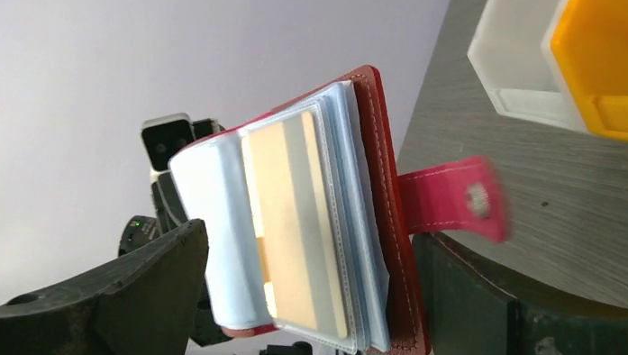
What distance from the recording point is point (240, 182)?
17.6cm

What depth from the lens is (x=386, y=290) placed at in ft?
0.417

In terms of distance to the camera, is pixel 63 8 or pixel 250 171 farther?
pixel 63 8

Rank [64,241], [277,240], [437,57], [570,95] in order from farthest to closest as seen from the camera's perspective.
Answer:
[64,241], [437,57], [570,95], [277,240]

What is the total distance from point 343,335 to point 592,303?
8.2 centimetres

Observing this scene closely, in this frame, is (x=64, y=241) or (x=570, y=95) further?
(x=64, y=241)

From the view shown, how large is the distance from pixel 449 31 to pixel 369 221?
0.606m

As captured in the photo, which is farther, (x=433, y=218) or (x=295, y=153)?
(x=295, y=153)

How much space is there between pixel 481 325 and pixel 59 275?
0.933m

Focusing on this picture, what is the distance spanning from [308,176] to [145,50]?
0.718 meters

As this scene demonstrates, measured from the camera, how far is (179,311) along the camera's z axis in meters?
0.114

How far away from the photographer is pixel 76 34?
728 millimetres

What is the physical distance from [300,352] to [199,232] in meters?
0.463

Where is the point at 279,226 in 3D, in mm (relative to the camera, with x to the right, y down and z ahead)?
(-14, 20, 157)

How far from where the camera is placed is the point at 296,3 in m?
0.736

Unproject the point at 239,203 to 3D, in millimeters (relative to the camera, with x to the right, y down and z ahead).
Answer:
(-34, 12, 175)

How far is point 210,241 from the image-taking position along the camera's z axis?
0.185 m

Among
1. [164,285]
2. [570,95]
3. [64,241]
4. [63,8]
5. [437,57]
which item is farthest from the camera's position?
[64,241]

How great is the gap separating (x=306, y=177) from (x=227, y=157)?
53 mm

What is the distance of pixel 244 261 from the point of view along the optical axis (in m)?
0.173

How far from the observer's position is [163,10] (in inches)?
28.70

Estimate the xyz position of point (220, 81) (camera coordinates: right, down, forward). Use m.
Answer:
(-0.181, -0.185, 0.755)

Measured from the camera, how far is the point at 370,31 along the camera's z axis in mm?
750
